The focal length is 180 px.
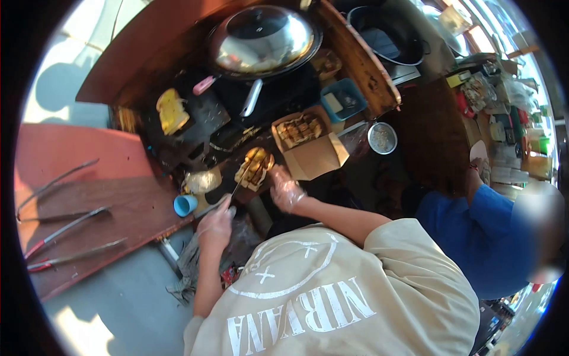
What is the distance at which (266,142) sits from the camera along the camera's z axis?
0.630 m

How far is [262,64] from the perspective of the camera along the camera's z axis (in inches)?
15.73

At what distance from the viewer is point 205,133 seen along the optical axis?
490 millimetres

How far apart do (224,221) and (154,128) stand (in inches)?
17.54

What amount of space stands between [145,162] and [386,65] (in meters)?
1.028

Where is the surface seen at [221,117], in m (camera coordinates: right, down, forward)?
(-0.212, -0.195, 0.482)

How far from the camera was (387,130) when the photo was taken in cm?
57.4

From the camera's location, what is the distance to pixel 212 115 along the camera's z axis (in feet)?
1.584

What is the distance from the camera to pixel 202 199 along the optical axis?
26.35 inches

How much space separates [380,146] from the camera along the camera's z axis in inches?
22.82

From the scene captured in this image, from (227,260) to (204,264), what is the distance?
0.360 meters

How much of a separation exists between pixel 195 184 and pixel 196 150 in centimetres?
15.8

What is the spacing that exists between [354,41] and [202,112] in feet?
1.622

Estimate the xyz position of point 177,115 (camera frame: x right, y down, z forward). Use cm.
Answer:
(-35.8, -21.1, 45.0)

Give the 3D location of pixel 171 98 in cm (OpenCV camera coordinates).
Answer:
(-38.9, -27.2, 43.8)

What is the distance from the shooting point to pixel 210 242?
386 millimetres

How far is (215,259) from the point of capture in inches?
15.18
